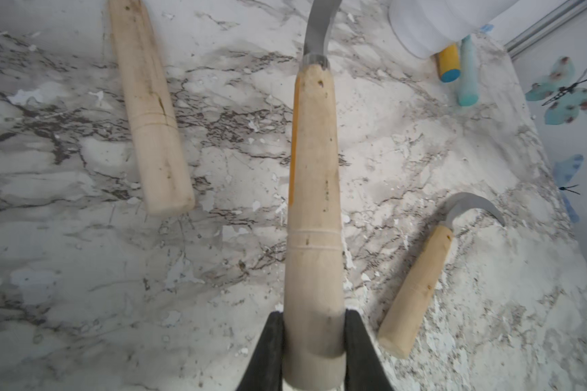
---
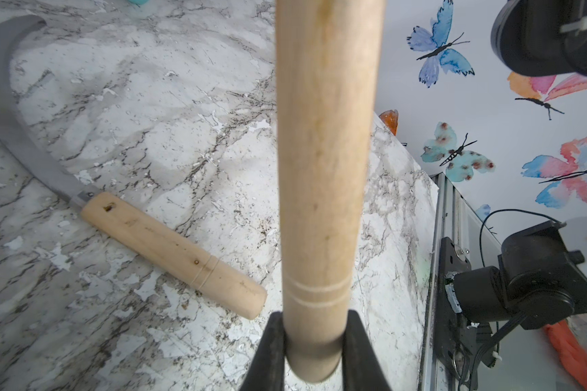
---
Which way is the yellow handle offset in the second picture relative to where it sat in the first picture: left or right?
left

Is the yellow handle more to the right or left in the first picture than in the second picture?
right

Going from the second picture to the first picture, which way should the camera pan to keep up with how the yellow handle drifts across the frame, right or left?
right

